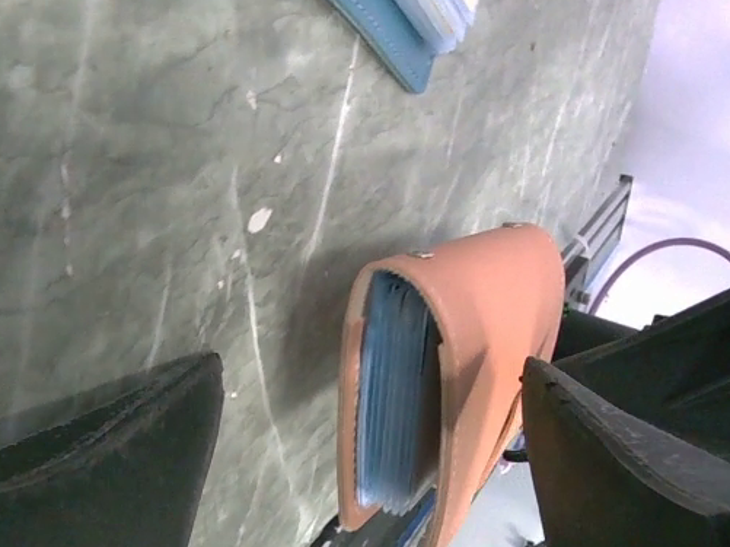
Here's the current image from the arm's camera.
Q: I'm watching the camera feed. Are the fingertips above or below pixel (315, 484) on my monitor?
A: Above
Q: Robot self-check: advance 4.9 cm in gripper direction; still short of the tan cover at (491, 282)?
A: No
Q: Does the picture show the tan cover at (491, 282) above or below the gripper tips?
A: Above
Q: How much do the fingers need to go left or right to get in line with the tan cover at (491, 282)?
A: 3.3 cm to the right
